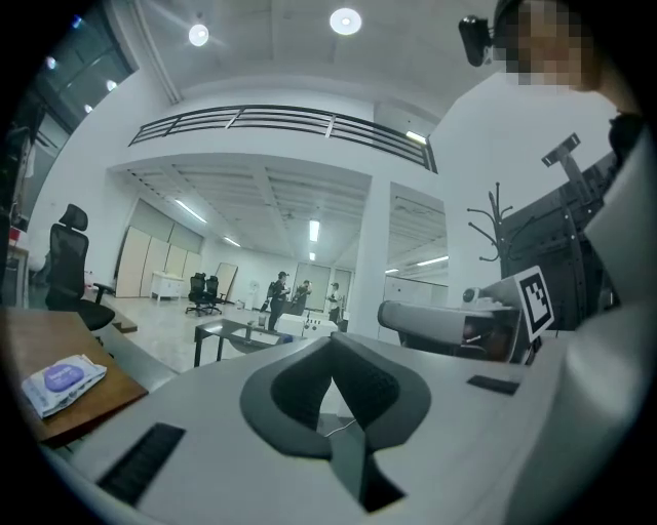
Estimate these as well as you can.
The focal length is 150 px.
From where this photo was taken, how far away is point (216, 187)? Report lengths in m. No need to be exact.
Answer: 2.43 metres
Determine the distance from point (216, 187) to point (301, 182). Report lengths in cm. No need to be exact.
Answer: 182 centimetres
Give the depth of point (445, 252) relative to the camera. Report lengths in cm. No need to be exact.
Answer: 318 centimetres
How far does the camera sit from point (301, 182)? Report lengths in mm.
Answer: 2120 millimetres
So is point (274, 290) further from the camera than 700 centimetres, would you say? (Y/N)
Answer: N
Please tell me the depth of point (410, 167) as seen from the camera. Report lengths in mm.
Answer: 1580 millimetres
